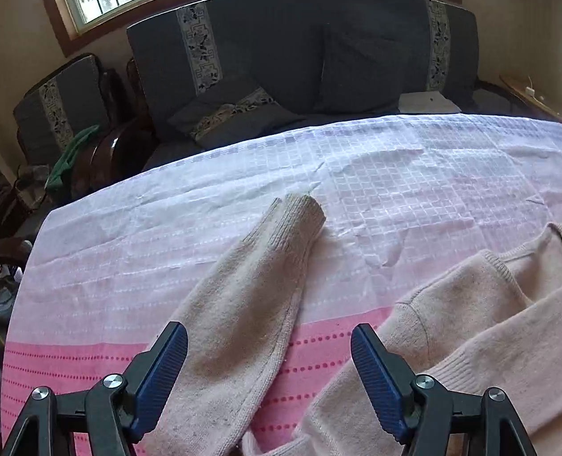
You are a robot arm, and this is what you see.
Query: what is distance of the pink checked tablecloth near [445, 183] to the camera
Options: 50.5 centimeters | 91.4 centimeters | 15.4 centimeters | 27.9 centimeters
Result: 27.9 centimeters
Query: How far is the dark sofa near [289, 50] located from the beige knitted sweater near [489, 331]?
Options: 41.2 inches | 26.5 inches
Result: 41.2 inches
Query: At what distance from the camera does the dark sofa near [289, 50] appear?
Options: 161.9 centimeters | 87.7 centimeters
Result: 87.7 centimeters
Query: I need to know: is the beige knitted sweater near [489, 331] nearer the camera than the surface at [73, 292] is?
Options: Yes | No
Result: Yes
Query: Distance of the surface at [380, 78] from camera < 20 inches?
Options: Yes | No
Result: No
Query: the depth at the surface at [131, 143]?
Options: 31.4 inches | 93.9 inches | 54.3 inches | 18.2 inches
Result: 31.4 inches
